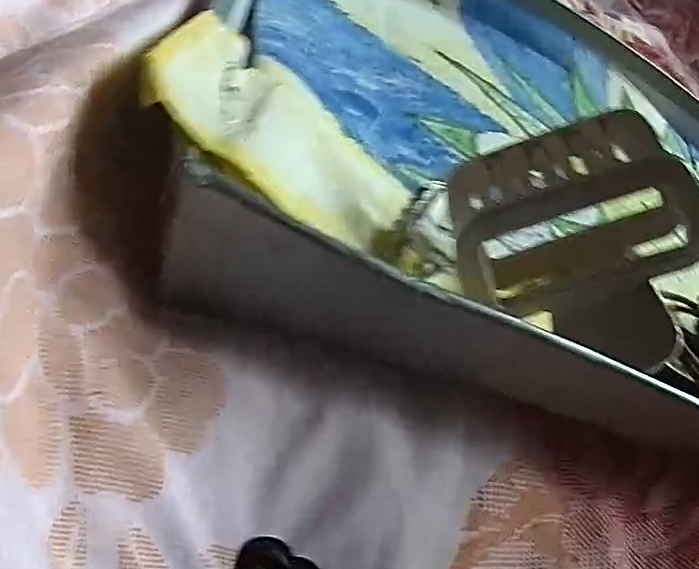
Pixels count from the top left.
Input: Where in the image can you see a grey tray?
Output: 520,353
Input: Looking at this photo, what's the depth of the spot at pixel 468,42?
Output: 0.286 m
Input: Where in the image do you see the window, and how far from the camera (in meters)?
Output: I can't answer that: there isn't a window in the photo.
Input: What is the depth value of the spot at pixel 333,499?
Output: 0.112 m
